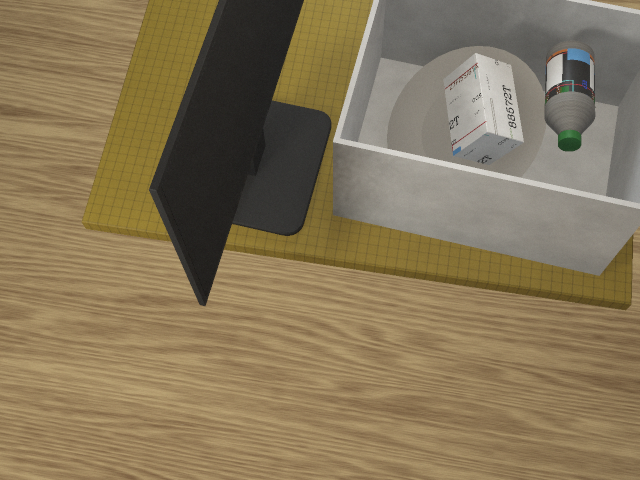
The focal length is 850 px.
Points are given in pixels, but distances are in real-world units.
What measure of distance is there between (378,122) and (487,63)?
0.229 m

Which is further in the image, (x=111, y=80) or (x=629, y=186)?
(x=111, y=80)

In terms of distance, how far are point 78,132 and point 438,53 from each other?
3.711 ft

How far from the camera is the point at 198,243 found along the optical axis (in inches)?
39.71

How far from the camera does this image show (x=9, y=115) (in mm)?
2171

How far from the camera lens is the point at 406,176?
111.6 centimetres

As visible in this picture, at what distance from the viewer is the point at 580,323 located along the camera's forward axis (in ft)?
6.341

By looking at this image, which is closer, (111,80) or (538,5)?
(538,5)

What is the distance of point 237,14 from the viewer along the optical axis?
3.119 feet

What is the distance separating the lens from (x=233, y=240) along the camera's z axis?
127.1cm

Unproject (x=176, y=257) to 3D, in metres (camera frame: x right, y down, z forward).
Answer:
(-0.338, 0.041, 2.010)

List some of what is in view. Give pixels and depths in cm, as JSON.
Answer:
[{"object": "bottle", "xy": [570, 92], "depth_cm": 113.1}, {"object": "box", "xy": [482, 110], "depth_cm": 113.4}]

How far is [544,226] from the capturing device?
3.756 feet

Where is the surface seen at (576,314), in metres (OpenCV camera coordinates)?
(0.584, 0.170, 1.941)

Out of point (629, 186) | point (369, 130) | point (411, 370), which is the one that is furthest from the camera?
point (411, 370)

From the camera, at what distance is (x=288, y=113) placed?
134.5cm

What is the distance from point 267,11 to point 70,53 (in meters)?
1.311

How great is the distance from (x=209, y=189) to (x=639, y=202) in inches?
21.18
